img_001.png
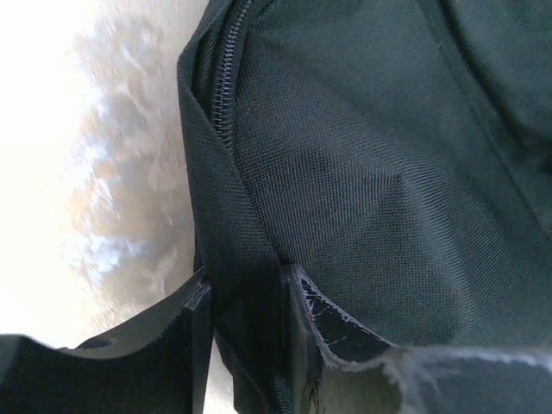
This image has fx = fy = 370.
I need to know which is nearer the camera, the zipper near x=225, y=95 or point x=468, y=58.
the zipper near x=225, y=95
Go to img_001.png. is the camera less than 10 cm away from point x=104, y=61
no
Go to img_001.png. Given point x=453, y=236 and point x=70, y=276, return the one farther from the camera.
point x=453, y=236
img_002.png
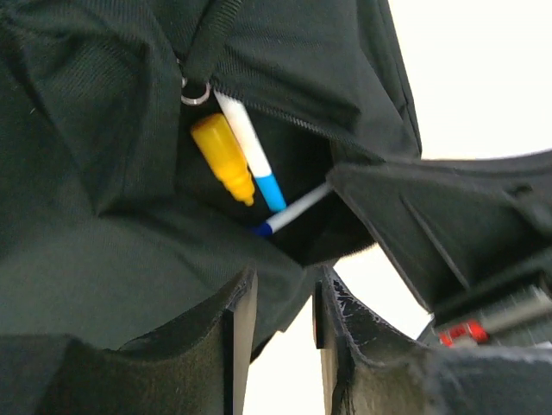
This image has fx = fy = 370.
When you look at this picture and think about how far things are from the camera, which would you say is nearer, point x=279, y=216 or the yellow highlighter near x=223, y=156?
the yellow highlighter near x=223, y=156
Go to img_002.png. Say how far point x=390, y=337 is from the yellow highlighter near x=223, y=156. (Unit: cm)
15.3 cm
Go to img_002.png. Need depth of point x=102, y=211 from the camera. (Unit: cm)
18.6 cm
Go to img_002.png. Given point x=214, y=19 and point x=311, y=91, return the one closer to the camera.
point x=214, y=19
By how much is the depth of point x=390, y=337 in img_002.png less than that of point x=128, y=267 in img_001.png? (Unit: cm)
6.8 cm
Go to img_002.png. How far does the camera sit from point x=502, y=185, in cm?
13.3 cm
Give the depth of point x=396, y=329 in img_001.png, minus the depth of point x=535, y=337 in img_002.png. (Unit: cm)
5.3 cm
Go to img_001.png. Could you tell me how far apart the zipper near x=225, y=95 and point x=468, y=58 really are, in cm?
14.3 cm
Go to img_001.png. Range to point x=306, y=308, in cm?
9.7 cm
